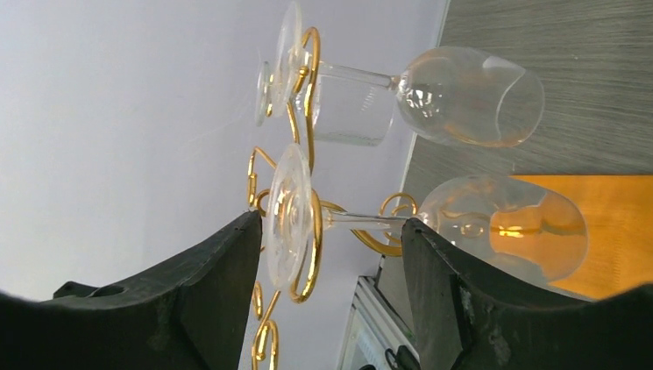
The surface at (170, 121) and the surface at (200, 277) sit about 62.0 cm from each other.
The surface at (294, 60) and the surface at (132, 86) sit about 50.6 cm from each other.
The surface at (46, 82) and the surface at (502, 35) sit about 67.0 cm from each other.
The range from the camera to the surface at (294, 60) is 20.6 cm.
